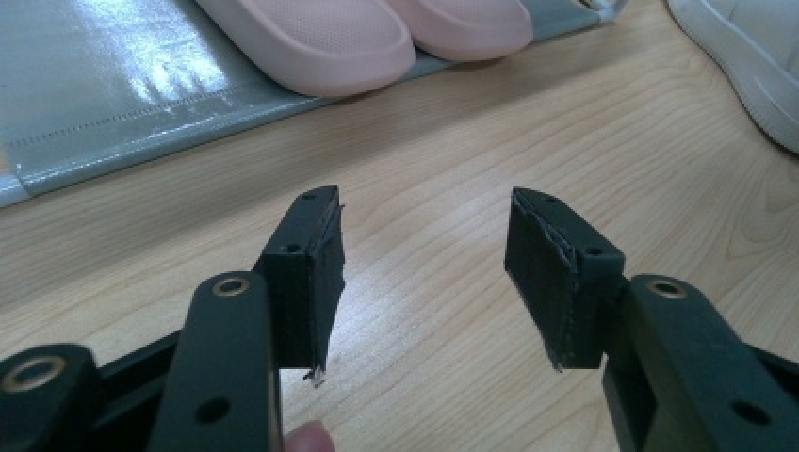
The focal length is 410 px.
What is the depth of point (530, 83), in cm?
29.3
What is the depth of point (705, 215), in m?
0.258
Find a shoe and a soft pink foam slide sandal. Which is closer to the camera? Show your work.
Shoe: pixel (745, 31), depth ≈ 36.0 cm
Soft pink foam slide sandal: pixel (330, 46), depth ≈ 20.4 cm
Compare the depths: 20.4 < 36.0
Closer: soft pink foam slide sandal
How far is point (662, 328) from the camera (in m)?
0.062
